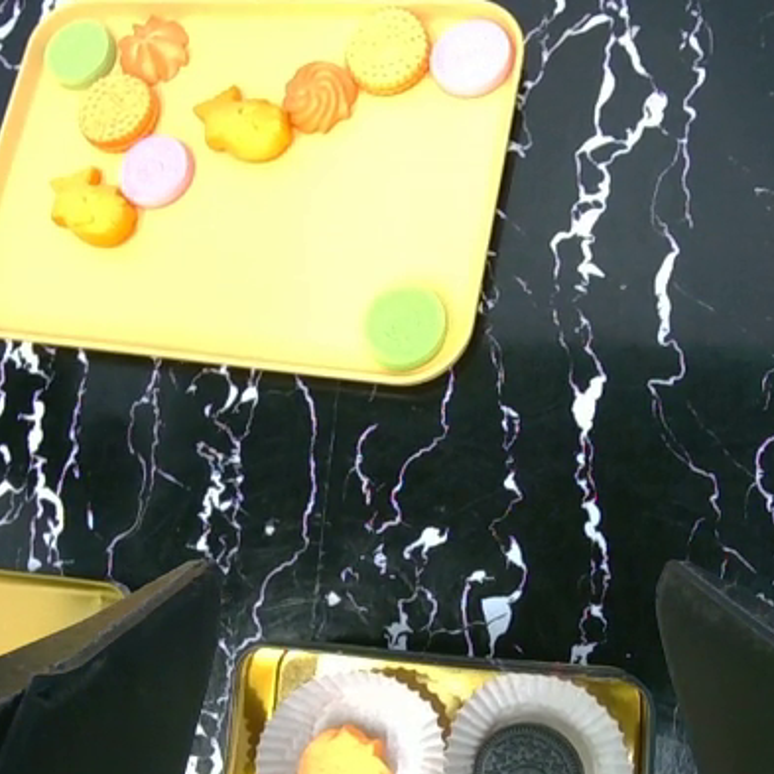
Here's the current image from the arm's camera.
If someone accidentally deleted half the image and the white paper cups survived, which half went, left or right?
left
Tapping the cookies on its right edge sends it which way, toward the centre or away from the centre of the image?
away from the centre
Would moving the gripper rightward in the image take it from the cookies toward the white paper cups?
yes
